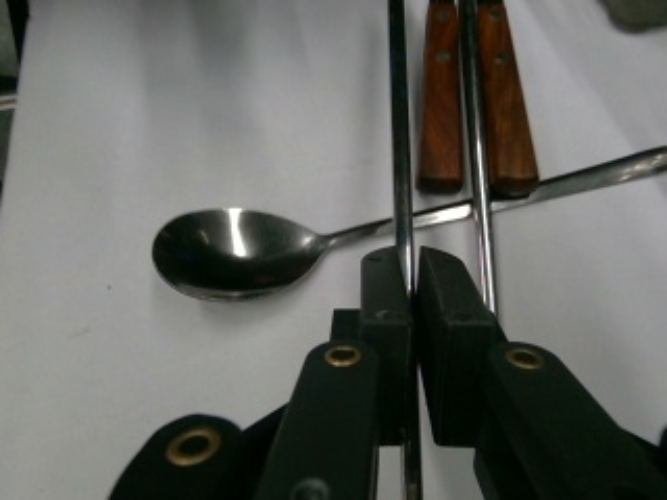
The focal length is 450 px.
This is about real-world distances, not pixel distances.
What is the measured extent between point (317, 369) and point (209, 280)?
0.08 m

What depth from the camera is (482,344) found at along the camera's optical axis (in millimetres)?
69

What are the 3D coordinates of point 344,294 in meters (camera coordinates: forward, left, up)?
(0.146, -0.004, -0.014)

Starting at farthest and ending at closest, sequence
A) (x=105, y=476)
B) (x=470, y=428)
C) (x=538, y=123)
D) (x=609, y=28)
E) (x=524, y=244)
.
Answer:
1. (x=609, y=28)
2. (x=538, y=123)
3. (x=524, y=244)
4. (x=105, y=476)
5. (x=470, y=428)

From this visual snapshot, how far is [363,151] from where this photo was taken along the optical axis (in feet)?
0.57

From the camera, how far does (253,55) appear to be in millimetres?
204

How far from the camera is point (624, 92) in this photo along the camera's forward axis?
17.7 centimetres

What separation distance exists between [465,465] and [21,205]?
175 millimetres

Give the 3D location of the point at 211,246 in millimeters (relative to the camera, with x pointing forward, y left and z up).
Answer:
(143, 38, 1)

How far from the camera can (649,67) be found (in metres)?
0.18

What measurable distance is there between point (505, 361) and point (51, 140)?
0.639ft

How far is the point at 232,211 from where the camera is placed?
0.15 metres

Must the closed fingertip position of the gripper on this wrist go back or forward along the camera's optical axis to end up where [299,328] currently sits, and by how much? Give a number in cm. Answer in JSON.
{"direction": "forward", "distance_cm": 3.1}

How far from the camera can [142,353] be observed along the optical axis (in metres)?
0.14

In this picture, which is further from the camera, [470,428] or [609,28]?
[609,28]

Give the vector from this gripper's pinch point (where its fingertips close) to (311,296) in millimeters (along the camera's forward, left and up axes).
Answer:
(36, 23, -9)

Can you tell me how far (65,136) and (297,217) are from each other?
10.5 centimetres

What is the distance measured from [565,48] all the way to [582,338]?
132mm

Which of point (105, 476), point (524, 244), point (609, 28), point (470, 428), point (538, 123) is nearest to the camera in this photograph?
point (470, 428)

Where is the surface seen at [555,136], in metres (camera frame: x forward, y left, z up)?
(0.169, -0.086, 0.044)

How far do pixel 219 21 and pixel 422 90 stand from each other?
0.340ft

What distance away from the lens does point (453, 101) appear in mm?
169

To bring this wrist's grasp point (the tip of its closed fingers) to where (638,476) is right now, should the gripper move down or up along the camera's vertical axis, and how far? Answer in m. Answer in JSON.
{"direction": "down", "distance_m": 0.016}

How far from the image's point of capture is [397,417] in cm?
7.0

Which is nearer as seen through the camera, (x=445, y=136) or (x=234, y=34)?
(x=445, y=136)

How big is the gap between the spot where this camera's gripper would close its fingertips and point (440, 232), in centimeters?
4.9

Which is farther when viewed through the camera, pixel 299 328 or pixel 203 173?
pixel 203 173
